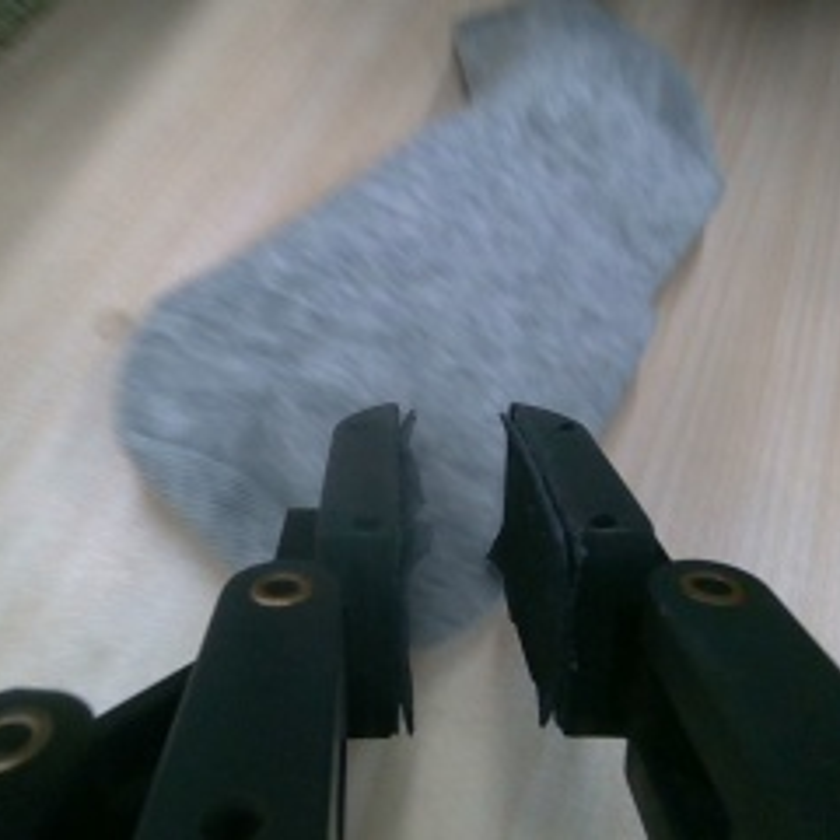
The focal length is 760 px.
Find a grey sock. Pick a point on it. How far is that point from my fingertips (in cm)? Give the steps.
Where the fingertips would meet: pixel (447, 470), depth ≈ 11.4 cm
Grey sock: pixel (449, 295), depth ≈ 12.2 cm
Ahead = object depth − fingertip depth = 12.2 − 11.4 = 0.8 cm
Right of the fingertips ≈ 0.1 cm
Down from the fingertips ≈ -2.7 cm
Straight-line distance = √(ahead² + right² + down²) = √(0.8² + 0.1² + (-2.7)²) = 2.8 cm
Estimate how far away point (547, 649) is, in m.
0.078
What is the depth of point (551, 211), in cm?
14.3
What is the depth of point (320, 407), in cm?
10.5
